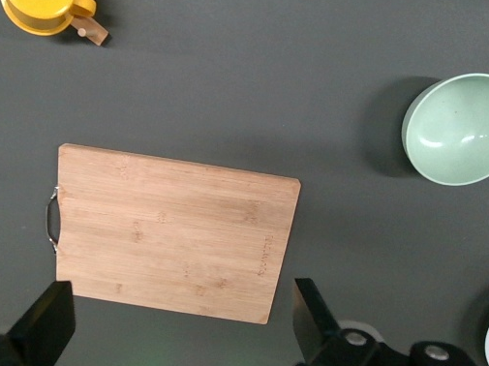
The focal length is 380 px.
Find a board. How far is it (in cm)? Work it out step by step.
Position in the image: (161, 232)
Edge pixels: (61, 218), (283, 252)
Size in the image = sqrt((283 - 61)^2 + (252 - 218)^2) = 225 px
Physical size ≈ 32.3 cm
Distance = focal length * physical size / size in the image = 380 * 32.3 / 225 = 54.6 cm
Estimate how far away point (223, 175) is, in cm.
50.7
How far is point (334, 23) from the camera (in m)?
0.456
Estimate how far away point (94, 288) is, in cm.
57.3
